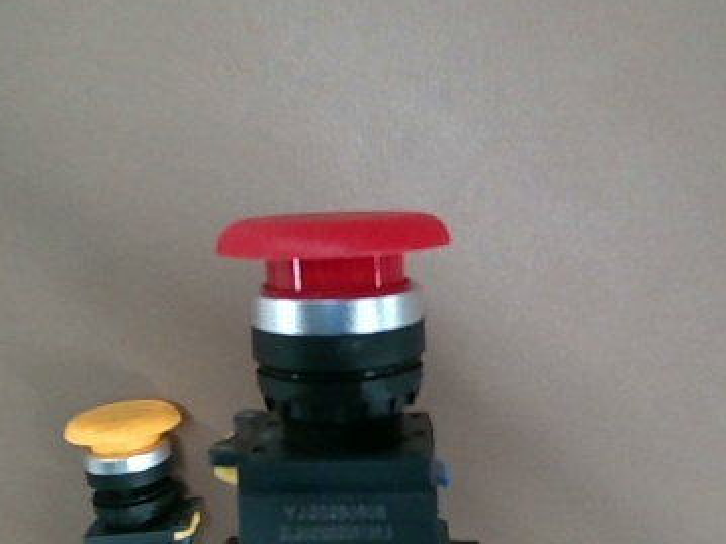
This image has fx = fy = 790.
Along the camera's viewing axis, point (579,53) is 28.3 cm out.
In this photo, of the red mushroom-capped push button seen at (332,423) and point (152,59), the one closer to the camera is the red mushroom-capped push button seen at (332,423).
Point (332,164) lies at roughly 28.9 cm from the camera.
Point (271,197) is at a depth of 29.0 cm.
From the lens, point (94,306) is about 29.5 cm away.
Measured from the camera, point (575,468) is 29.1 cm away.
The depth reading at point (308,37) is 28.7 cm.
